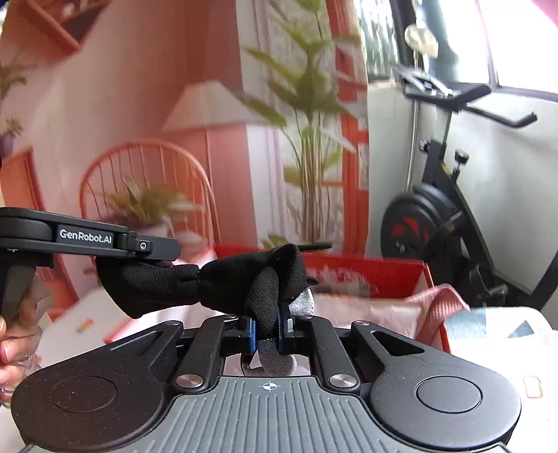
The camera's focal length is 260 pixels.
3D dist the red box seen at (369,275) to the exercise bike seen at (450,209) - 66.3 centimetres.
Euclidean the point at (404,138)–the point at (82,340) - 145.9 centimetres.
the red box seen at (369,275) distance from lens - 32.3 centimetres.
lens-to-exercise bike seen at (450,209) distance - 73.2 centimetres.
the point at (156,156) vs the point at (365,204) nearer camera - The point at (156,156).
farther from camera (the point at (444,115) vs the point at (85,345)) - The point at (444,115).
